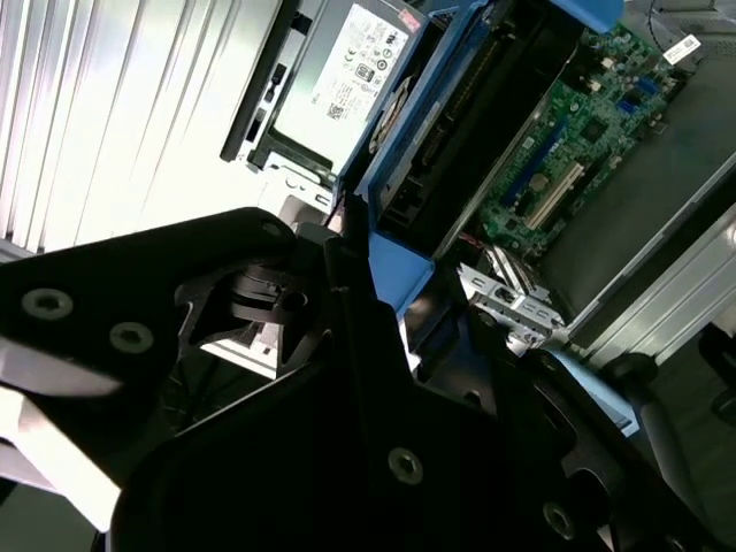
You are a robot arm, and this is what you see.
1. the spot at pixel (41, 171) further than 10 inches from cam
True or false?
true
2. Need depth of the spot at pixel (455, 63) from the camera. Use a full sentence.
The spot at pixel (455, 63) is at a depth of 5.1 inches.
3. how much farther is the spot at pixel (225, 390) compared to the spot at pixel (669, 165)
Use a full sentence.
The depth of the spot at pixel (225, 390) minus the depth of the spot at pixel (669, 165) comes out to 52.7 inches.
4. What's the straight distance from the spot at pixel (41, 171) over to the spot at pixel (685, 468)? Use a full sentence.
The vector from the spot at pixel (41, 171) to the spot at pixel (685, 468) has a length of 34.0 inches.
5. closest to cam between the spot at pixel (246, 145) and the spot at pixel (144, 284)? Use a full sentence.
Of the spot at pixel (246, 145) and the spot at pixel (144, 284), the lower depth value goes to the spot at pixel (144, 284).
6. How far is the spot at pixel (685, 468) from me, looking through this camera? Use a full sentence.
The camera is separated from the spot at pixel (685, 468) by 22.2 inches.
